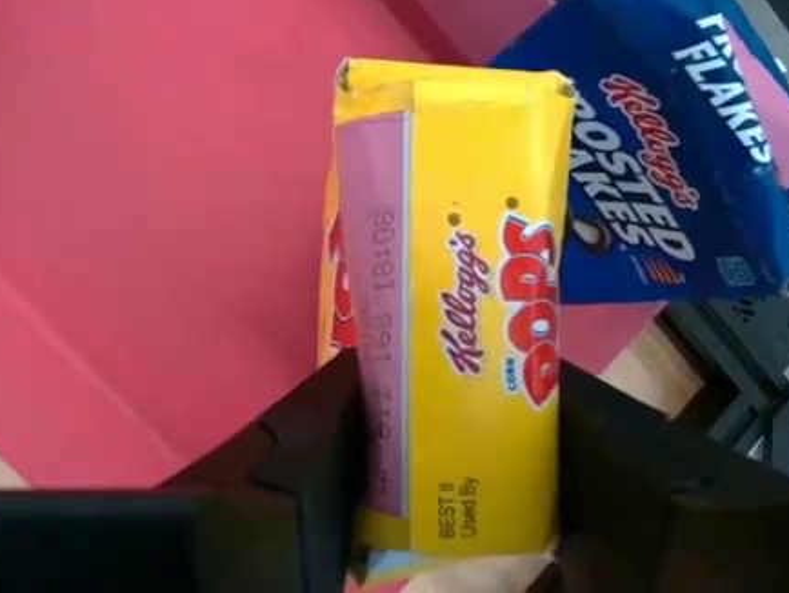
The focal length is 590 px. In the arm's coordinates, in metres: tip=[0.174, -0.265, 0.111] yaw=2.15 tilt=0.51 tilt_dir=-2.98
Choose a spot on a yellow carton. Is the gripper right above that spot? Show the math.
Yellow carton: at (462, 304)
Spot straight below the gripper: (439, 370)
Offset right in the image ≈ -0.007 m, ignoring height (the point only appears right of the landing spot because of the viewpoint)
Offset up in the image ≈ 0.011 m
Image right, in the arm's axes = (cos(yaw), sin(yaw)) = (cos(2.15), sin(2.15)) = (-0.547, 0.837)
Image up, in the arm's axes = (-sin(yaw), cos(yaw)) = (-0.837, -0.547)
Move = offset right · image right + offset up · image up = -0.007 · (-0.547, 0.837) + 0.011 · (-0.837, -0.547) = (-0.005, -0.012) m
Target = tip + move = (0.174, -0.265) + (-0.005, -0.012) = (0.169, -0.277) m
Length of the move = √((-0.005)² + (-0.012)²) = 0.013 m
Lined up (within 0.02 m)? 0.013 < 0.02, so yes
